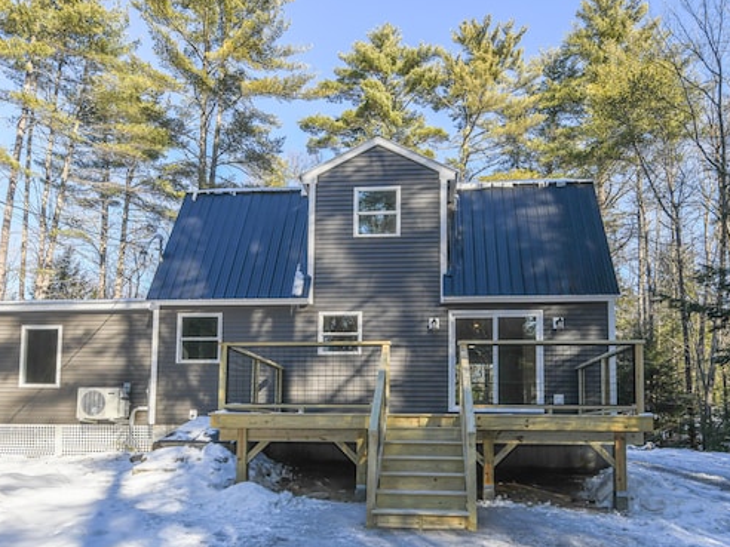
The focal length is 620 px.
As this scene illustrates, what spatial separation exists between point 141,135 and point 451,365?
44.9 feet

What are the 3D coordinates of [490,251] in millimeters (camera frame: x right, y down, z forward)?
(2243, -396, 11001)

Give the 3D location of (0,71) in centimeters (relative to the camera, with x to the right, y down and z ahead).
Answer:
(-1048, -580, 1782)

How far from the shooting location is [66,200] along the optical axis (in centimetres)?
2177

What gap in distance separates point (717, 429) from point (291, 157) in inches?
830

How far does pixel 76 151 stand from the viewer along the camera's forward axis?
21.4 meters

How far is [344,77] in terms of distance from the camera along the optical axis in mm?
22138

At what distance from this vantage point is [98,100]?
19.5 m

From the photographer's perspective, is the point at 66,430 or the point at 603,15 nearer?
the point at 66,430

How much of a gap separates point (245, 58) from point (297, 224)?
33.1ft

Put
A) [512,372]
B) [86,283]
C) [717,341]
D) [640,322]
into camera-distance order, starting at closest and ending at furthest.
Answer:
[512,372]
[717,341]
[640,322]
[86,283]

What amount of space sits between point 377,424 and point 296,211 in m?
6.97

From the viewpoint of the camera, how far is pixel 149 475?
702cm

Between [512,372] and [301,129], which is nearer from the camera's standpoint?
[512,372]

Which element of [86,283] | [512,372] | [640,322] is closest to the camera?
[512,372]

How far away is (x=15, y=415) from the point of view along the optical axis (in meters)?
11.6

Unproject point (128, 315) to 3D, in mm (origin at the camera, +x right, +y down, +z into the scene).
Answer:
(-4479, 788, 11650)

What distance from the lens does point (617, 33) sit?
68.2ft

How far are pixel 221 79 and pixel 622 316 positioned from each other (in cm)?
1706

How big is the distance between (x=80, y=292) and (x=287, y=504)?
2044cm

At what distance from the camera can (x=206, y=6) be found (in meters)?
19.4

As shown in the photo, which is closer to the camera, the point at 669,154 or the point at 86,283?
the point at 669,154

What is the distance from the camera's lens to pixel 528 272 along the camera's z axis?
1052cm
